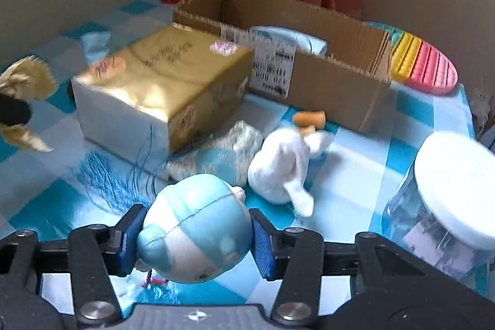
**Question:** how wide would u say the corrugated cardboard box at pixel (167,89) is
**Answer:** Around 14.2 centimeters

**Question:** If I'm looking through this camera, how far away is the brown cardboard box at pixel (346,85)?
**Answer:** Around 27.8 centimeters

